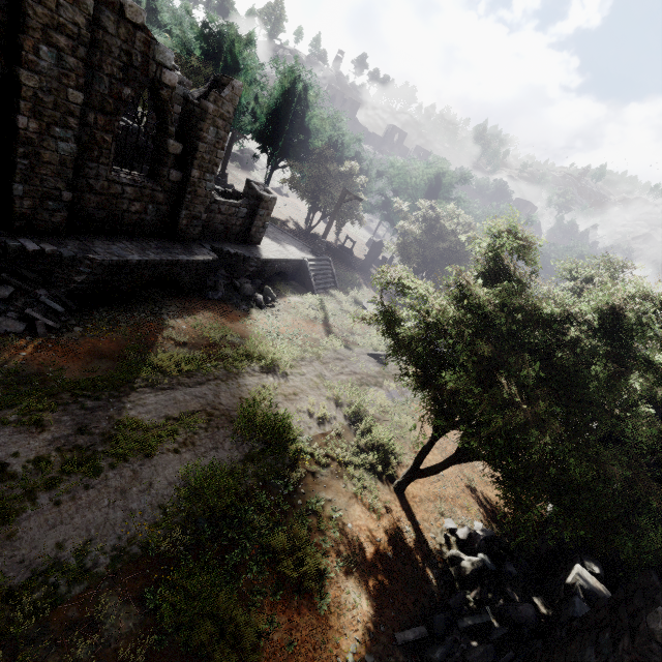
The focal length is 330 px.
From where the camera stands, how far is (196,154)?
493 inches

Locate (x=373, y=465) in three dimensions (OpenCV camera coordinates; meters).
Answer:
(1.31, 4.12, 10.11)

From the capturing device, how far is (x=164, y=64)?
10172 millimetres

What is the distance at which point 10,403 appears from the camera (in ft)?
21.5

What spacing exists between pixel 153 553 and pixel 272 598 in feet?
7.16

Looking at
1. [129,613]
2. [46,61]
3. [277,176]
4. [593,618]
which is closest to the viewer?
[129,613]

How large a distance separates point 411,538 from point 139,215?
45.3 ft

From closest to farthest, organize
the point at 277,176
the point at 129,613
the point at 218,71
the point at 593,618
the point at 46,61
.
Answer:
the point at 129,613, the point at 593,618, the point at 46,61, the point at 218,71, the point at 277,176

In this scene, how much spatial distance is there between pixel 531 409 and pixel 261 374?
27.0 ft

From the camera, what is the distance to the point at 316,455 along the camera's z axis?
922 centimetres

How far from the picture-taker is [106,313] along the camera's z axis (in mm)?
10305

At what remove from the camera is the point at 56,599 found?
15.1 feet

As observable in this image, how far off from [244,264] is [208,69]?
22.4 metres

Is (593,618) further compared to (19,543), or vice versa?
(593,618)

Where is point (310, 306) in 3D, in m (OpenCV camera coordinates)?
(-1.11, -1.34, 18.20)

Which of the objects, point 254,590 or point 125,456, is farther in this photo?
point 125,456

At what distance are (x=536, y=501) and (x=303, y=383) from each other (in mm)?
7639

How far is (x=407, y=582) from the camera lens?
7262 millimetres

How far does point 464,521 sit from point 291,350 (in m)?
8.37

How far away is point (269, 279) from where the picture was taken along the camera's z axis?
19641 mm

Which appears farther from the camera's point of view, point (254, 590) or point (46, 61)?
point (46, 61)

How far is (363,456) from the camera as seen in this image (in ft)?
33.0

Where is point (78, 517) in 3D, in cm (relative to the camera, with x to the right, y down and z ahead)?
(-415, 307, 544)
